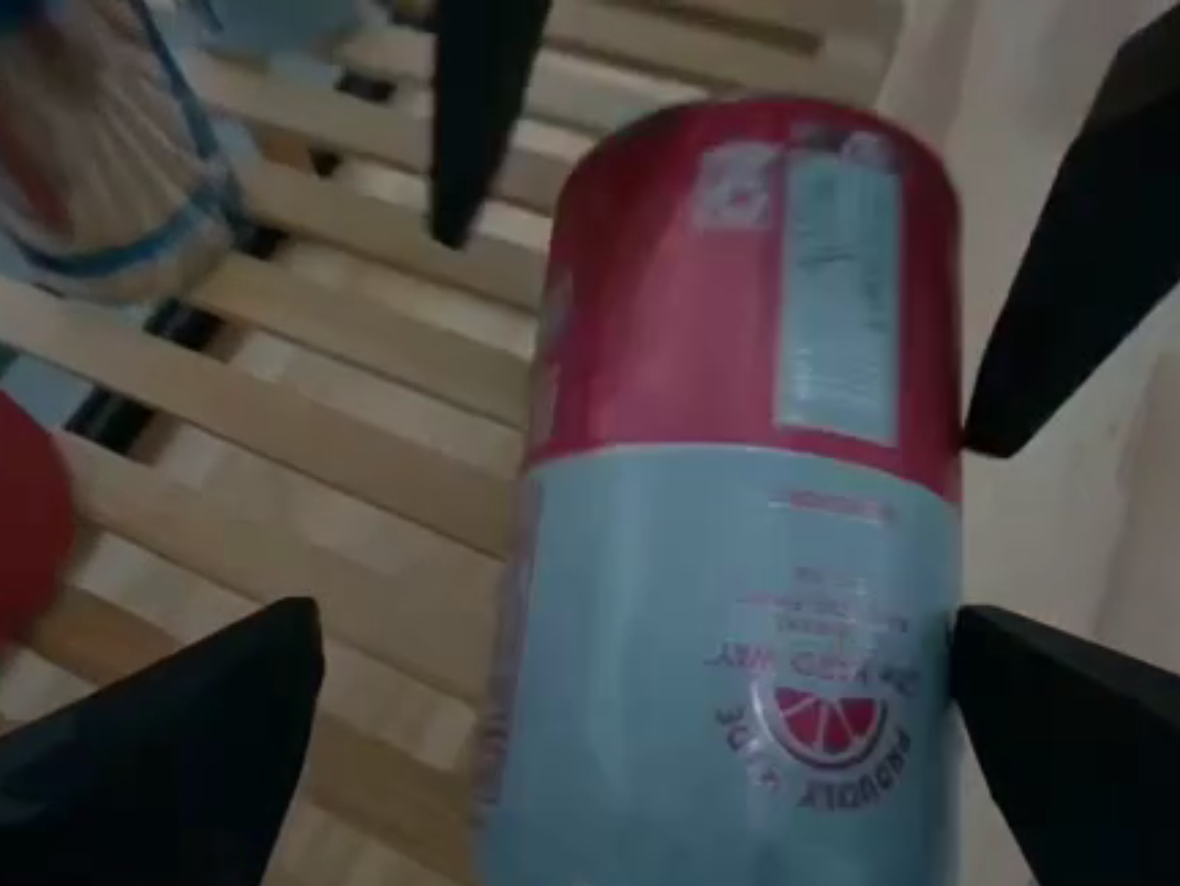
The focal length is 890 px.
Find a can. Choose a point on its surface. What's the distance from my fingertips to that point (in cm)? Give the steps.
Where the fingertips would meet: at (659, 653), depth ≈ 11.0 cm
Can: at (750, 492), depth ≈ 9.9 cm
Forward = object depth − fingertip depth = 9.9 − 11.0 = -1.1 cm
Right of the fingertips ≈ 0.9 cm
Down from the fingertips ≈ -2.0 cm
Straight-line distance = √(forward² + right² + down²) = √((-1.1)² + 0.9² + (-2.0)²) = 2.5 cm
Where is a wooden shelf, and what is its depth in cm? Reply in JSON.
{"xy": [303, 410], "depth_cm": 18.2}
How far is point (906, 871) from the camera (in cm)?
9.5
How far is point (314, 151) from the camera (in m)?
0.221
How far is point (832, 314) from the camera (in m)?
0.107
